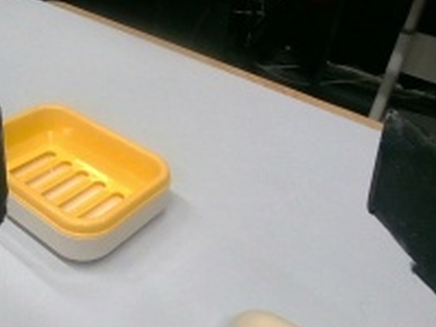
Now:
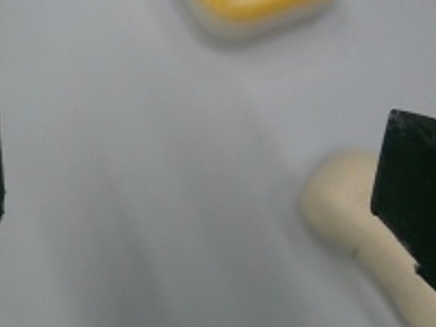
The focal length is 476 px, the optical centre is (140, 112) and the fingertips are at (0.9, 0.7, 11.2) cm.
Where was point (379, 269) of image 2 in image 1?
out of view
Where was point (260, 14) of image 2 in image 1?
[114, 220]
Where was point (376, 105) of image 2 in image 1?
[243, 271]
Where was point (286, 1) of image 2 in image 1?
[132, 204]
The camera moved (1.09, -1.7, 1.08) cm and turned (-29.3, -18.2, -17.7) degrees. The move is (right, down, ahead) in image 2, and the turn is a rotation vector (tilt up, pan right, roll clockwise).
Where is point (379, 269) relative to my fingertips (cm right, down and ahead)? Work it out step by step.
Match in image 1: out of view, so can't triangulate
Depth ≈ 20.7 cm
Right of the camera = (x - centre x) · depth / focal length = (379 - 140) · 20.7 / 476 = 10.4 cm
Down from the camera = (y - centre y) · depth / focal length = (269 - 112) · 20.7 / 476 = 6.8 cm
Offset = (right, down, depth) - fingertips = (10.4, 6.8, 20.7) - (0.9, 0.7, 11.2) = (9.5, 6.1, 9.5) cm
Between the fingers? no
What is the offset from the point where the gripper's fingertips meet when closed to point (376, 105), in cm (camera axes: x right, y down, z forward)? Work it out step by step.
Match in image 1: (243, 271)
Lens distortion: small
With the camera's turn undone = (243, 271) rotated by (29.3, 18.2, 17.7) degrees = (388, 77)
Parallax in y = 77 - 105 = -28 px
Pixels from centre = 77 - 112 = -35 px
Depth = (focal length · move down - pixels from centre · move ahead) / parallax = (476 · (-1.7) - (-35) · 1.08) / (-28) = (-809.2 - (-37.8)) / (-28) = -771.4 / (-28) = 27.6 cm
Right of the camera = (x - centre x) · depth / focal length = (376 - 140) · 27.6 / 476 = 13.7 cm
Down from the camera = (y - centre y) · depth / focal length = (105 - 112) · 27.6 / 476 = -0.4 cm
Offset = (right, down, depth) - fingertips = (13.7, -0.4, 27.6) - (0.9, 0.7, 11.2) = (12.8, -1.1, 16.4) cm
Between the fingers? no
